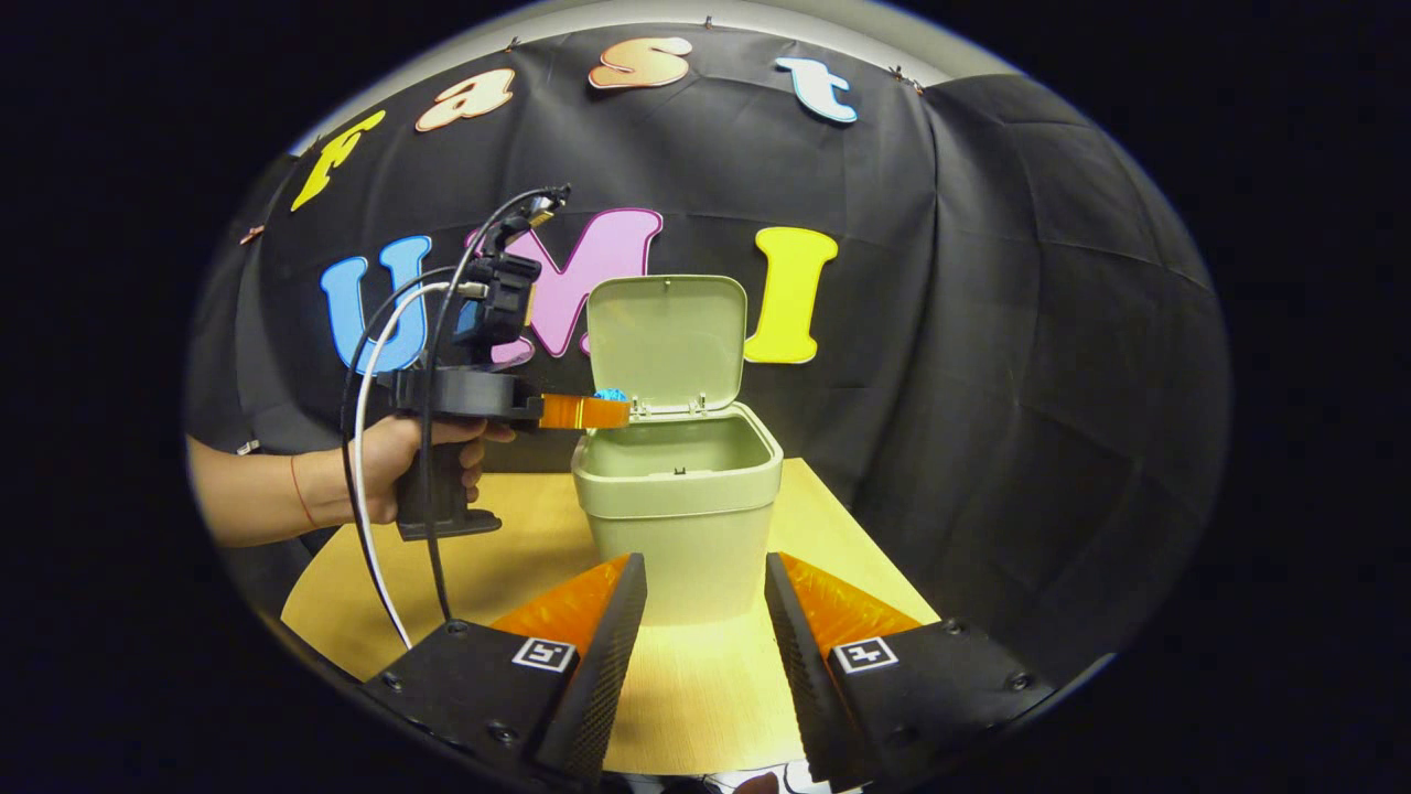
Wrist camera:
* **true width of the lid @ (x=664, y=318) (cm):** 19.1
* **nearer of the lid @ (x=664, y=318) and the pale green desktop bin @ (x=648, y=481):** pale green desktop bin
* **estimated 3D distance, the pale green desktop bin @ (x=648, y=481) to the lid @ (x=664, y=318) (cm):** 23.2
